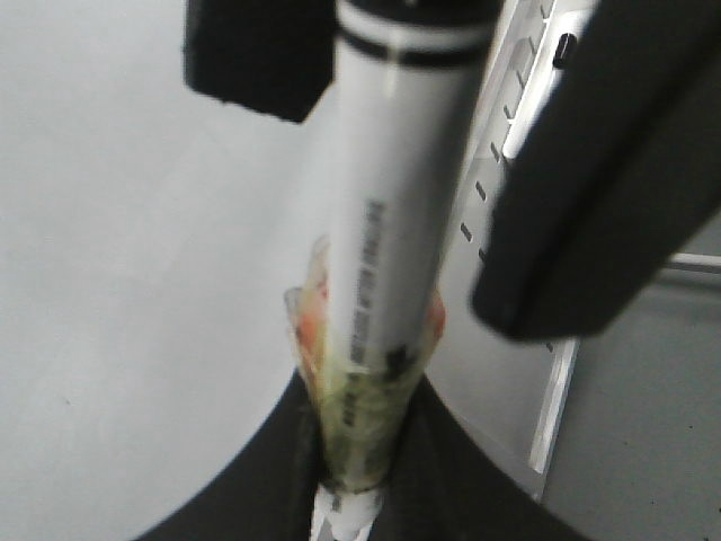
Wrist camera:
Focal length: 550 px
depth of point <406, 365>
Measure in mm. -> Around 86mm
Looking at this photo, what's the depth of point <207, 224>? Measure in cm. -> Around 24.0cm
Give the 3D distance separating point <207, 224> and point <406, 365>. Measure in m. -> Around 0.173m
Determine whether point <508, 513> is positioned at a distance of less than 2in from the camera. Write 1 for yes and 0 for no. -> 0
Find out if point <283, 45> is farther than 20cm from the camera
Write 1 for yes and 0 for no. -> 0
